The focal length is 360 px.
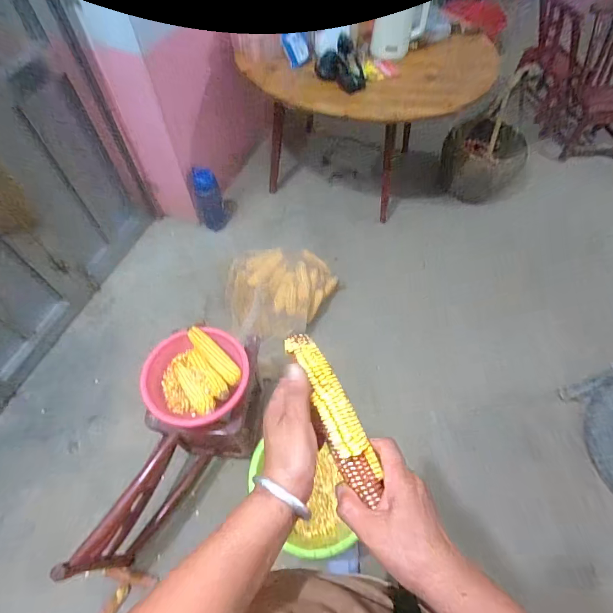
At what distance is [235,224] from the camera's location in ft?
6.14

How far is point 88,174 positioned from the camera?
149.7cm

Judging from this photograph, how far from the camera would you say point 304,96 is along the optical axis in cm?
149.3

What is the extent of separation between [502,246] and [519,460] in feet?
3.39

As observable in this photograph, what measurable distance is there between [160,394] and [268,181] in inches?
50.42

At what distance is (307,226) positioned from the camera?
188.0 centimetres

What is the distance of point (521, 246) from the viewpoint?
184.4cm

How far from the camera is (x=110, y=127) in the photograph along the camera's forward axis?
4.830 feet

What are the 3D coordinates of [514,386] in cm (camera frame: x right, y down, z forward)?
(81.7, 31.4, 142.8)

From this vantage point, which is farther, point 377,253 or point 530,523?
point 377,253

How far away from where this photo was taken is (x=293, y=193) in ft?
6.20

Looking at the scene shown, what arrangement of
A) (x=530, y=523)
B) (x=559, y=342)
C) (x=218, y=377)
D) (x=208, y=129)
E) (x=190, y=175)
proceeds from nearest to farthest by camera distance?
(x=218, y=377), (x=530, y=523), (x=559, y=342), (x=190, y=175), (x=208, y=129)

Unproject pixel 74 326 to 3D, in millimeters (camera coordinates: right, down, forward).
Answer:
(-1014, 85, 1587)

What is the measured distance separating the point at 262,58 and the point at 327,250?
2.860ft

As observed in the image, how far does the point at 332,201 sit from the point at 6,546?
1817 mm

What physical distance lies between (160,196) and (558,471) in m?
1.99

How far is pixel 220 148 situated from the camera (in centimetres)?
196.1

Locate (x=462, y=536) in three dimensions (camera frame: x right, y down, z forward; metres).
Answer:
(0.557, 0.822, 1.299)

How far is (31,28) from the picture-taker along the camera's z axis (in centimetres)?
113.6

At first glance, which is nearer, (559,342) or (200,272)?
(559,342)

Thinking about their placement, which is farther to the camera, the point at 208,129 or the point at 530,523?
the point at 208,129

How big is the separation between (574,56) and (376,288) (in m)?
1.62

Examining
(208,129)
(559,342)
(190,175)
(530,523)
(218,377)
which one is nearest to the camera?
(218,377)
